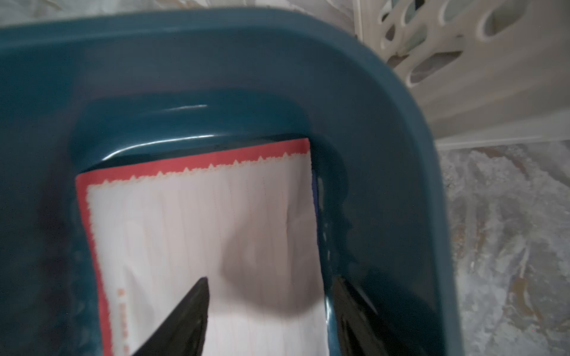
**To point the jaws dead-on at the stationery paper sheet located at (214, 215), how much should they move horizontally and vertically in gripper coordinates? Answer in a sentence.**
The sideways and vertical offset from the gripper's axis to the stationery paper sheet located at (214, 215) is 3.1 cm to the left and 2.5 cm up.

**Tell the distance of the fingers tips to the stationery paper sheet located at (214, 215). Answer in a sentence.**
The stationery paper sheet lies roughly 4.4 cm from the fingertips.

